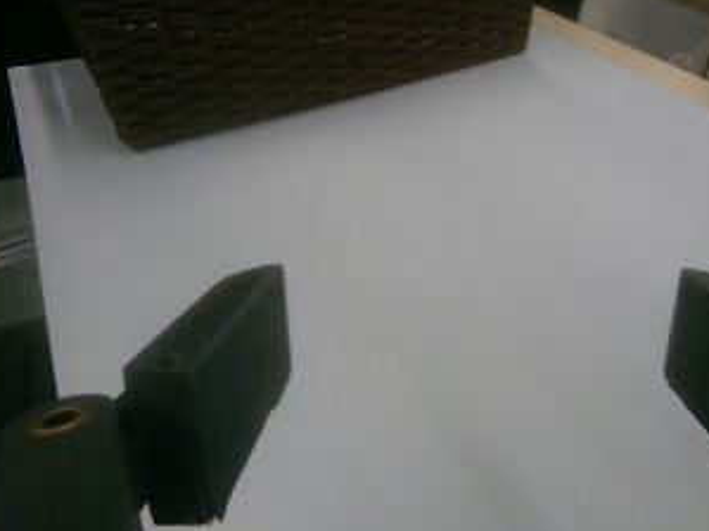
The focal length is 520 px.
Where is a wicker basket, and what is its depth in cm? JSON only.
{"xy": [219, 50], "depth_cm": 36.0}
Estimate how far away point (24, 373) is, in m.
0.388
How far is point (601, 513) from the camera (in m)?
0.197
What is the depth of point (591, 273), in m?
0.292
